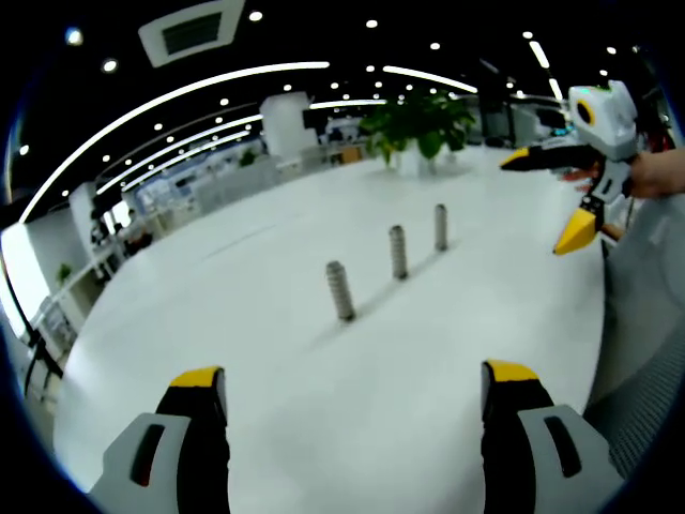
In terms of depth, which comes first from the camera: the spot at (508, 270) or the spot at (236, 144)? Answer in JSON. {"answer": "spot at (508, 270)"}
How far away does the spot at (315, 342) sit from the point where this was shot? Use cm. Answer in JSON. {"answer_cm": 18.6}
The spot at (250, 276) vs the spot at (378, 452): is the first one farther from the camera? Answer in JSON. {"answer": true}
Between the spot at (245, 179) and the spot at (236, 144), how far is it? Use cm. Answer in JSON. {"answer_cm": 500.5}
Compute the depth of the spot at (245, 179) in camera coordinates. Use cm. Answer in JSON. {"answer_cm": 94.8}
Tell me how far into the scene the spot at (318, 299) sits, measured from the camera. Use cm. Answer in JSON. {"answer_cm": 23.7}
